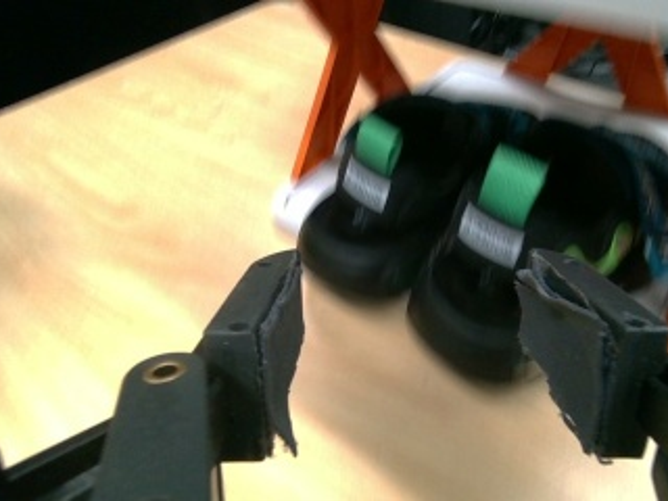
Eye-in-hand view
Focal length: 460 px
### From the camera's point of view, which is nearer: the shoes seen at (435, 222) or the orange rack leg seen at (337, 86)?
shoes

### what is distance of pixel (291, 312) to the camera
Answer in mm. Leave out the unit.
87

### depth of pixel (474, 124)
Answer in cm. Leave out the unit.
22.4

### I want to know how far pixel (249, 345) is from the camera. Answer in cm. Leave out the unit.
6.9

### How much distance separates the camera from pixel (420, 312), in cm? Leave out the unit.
20.9

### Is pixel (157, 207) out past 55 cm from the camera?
No.

